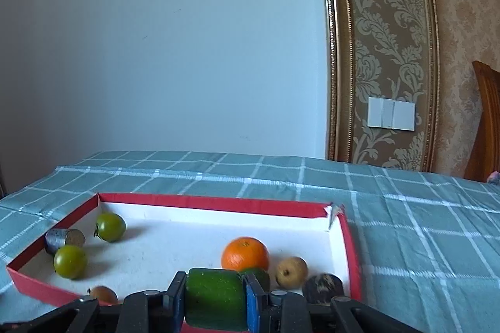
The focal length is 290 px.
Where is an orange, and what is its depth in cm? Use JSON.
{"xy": [244, 252], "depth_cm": 25.4}
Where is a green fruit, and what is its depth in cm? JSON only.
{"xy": [71, 259], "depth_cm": 25.9}
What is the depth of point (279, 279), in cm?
24.7
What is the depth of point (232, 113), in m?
0.853
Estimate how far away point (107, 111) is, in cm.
87.8
